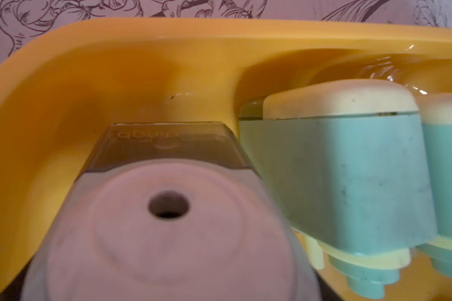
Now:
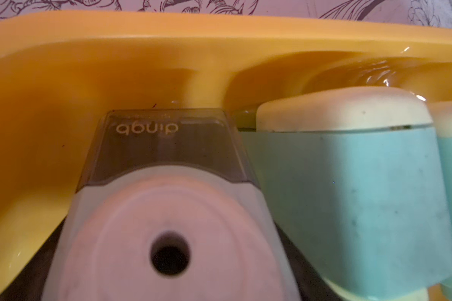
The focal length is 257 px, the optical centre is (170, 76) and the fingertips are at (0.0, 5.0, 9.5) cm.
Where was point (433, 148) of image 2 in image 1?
[417, 133]
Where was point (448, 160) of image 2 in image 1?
[434, 144]
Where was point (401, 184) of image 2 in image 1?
[386, 161]
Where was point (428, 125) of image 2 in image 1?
[413, 112]
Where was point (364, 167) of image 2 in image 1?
[352, 146]
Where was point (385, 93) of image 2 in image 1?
[376, 85]
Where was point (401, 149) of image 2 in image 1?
[386, 132]
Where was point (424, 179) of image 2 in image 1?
[408, 158]
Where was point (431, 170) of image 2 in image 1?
[415, 151]
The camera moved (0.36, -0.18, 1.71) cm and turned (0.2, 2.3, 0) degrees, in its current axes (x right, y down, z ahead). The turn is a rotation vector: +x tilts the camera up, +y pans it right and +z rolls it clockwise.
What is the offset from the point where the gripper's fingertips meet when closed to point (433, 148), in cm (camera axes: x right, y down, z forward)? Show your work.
Same point in image 1: (417, 133)
Lens distortion: small
Without the rotation = (417, 133) rotated by (-0.2, -2.3, 0) degrees = (398, 132)
Shift in x = 398 − 433 = -35 px
Pixels from centre = 398 − 170 = 228 px
Depth = (focal length × move right − pixels from centre × move ahead) / shift = (257 × 0.36 − 228 × 1.71) / (-35) = (92.52 − 389.88) / (-35) = -297.36 / (-35) = 8.5 cm
Right of the camera = (x − centre x) × depth / focal length = (433 − 170) × 8.5 / 257 = 8.7 cm
Down from the camera = (y − centre y) × depth / focal length = (148 − 76) × 8.5 / 257 = 2.4 cm
From the fingertips = (right, down, depth) − fingertips = (8.7, 2.4, 8.5) − (0.0, 5.0, 9.5) = (8.7, -2.6, -1.0) cm
Between the fingers? no
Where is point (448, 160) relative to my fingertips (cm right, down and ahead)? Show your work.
Same point in image 1: (434, 144)
Lens distortion: small
Without the rotation = (434, 144) rotated by (-0.2, -2.3, 0) degrees = (414, 142)
Shift in x = 414 − 448 = -34 px
Pixels from centre = 414 − 170 = 244 px
Depth = (focal length × move right − pixels from centre × move ahead) / shift = (257 × 0.36 − 244 × 1.71) / (-34) = (92.52 − 417.24) / (-34) = -324.72 / (-34) = 9.6 cm
Right of the camera ≈ 10.5 cm
Down from the camera ≈ 2.9 cm
From the fingertips = (right, down, depth) − fingertips = (10.5, 2.9, 9.6) − (0.0, 5.0, 9.5) = (10.5, -2.1, 0.1) cm
Between the fingers? no
